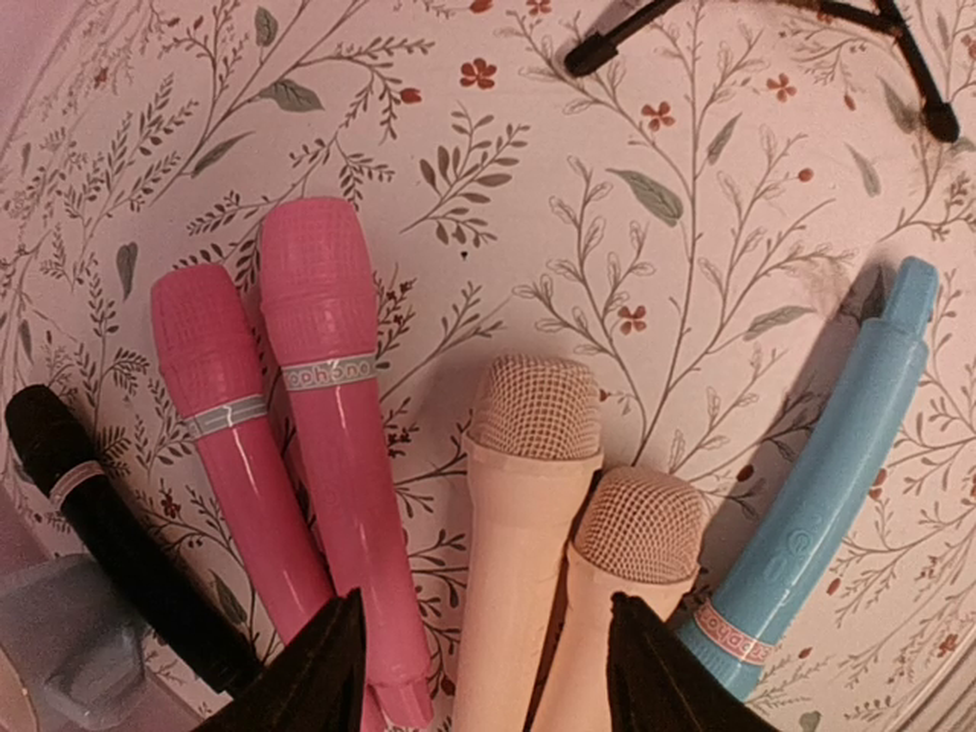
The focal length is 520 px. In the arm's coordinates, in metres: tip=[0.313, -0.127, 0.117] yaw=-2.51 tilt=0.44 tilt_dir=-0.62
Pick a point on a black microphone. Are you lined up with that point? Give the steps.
Black microphone: at (55, 450)
Where the gripper would land: (517, 512)
Gap right in the image: about -0.245 m
Gap up in the image: about 0.001 m
Image right, in the arm's axes = (cos(yaw), sin(yaw)) = (cos(-2.51), sin(-2.51)) = (-0.807, -0.590)
Image up, in the arm's axes = (-sin(yaw), cos(yaw)) = (0.590, -0.807)
Move = gap right * image right + gap up * image up = -0.245 * (-0.807, -0.590) + 0.001 * (0.590, -0.807) = (0.198, 0.144) m
New position = tip + move = (0.313, -0.127) + (0.198, 0.144) = (0.511, 0.017) m
Length of the move = sqrt(0.198^2 + 0.144^2) = 0.245 m
Lined up (within 0.02 m)? 0.245 >= 0.02, so no
